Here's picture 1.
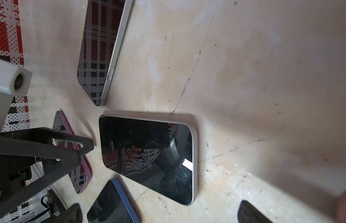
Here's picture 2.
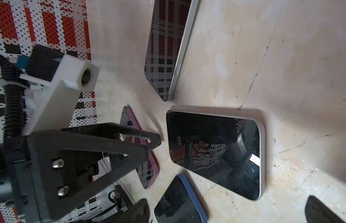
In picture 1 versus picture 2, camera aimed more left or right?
right
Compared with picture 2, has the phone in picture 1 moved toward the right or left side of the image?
left
